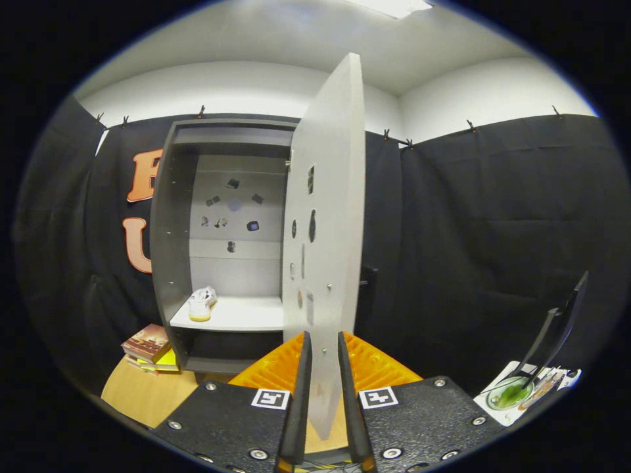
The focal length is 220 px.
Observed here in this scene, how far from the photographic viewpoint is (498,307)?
0.655 metres

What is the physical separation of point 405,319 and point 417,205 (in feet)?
2.599

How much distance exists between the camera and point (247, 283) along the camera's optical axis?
78.6 cm

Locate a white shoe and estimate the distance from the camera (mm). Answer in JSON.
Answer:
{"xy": [202, 303], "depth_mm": 541}

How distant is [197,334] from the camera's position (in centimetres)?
64.4

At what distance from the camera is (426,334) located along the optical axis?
3.269 ft

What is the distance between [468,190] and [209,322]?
4.104 ft

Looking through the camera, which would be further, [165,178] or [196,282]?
[196,282]

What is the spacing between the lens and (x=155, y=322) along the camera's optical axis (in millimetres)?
727

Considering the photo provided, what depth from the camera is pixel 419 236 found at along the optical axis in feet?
3.745

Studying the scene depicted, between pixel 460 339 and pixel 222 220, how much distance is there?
1276 millimetres

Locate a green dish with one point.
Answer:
(511, 394)

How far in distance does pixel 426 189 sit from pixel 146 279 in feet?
5.073

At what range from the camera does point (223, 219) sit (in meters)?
0.754

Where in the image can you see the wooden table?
(142, 394)

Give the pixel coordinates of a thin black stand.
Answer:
(563, 315)

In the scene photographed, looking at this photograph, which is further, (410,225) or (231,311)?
(410,225)

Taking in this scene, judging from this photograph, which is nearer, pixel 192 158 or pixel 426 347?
pixel 192 158

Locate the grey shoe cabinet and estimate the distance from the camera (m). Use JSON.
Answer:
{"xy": [179, 217], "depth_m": 0.591}

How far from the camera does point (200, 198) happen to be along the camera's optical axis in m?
0.723

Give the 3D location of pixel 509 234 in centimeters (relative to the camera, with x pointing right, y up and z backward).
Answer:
(84.3, 2.4, -65.4)

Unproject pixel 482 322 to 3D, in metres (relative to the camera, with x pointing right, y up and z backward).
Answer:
(0.789, -0.459, -0.710)
